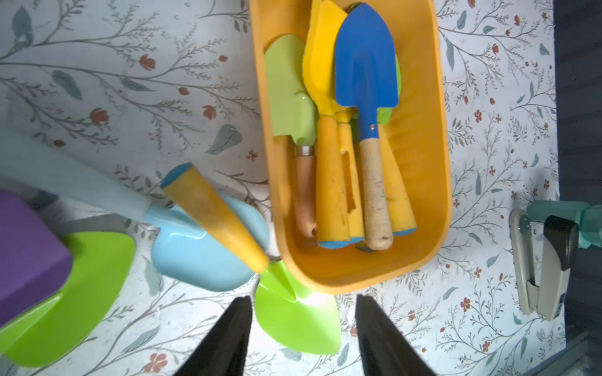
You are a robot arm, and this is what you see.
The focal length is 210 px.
**Question:** Taking the top-left corner as the origin, which would have the maximum y pixel coordinate, the blue shovel seen at (364, 59) or the light-blue scoop seen at (201, 248)?
**Answer:** the light-blue scoop

**Question:** Would moving the blue shovel seen at (364, 59) rightward in the camera view bring it horizontally closer to the purple-handled green shovel seen at (74, 293)?
**Answer:** no

**Question:** Turn the picture a full 360 degrees. Is the blue shovel seen at (364, 59) now to the left or right of the light-blue scoop seen at (201, 248)?
**Answer:** right

**Question:** If the light-blue scoop seen at (201, 248) is to end up where the purple-handled green shovel seen at (74, 293) is now, must it go left or right in the camera view?
**Answer:** left

**Question:** Which side of the frame, left or right, is free of the storage box seen at (420, 146)?
**Answer:** left

**Question:** If only the right half of the picture were kept, would the part of the storage box seen at (420, 146) be cropped out?
**Answer:** no

